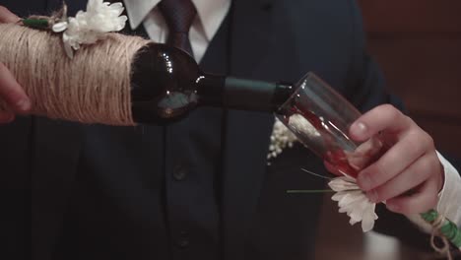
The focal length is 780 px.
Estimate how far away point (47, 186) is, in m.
0.958
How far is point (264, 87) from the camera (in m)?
0.728
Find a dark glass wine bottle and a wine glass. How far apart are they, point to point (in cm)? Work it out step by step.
Dark glass wine bottle: pixel (192, 87), depth ≈ 75.2 cm
Wine glass: pixel (326, 125), depth ≈ 73.5 cm
Gap across the image ≈ 13.2 cm
Depth gap = 75.2 − 73.5 = 1.7 cm
Total distance = √(gap across the image² + depth gap²) = √(13.2² + 1.7²) = 13.3 cm
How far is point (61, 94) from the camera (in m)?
0.742
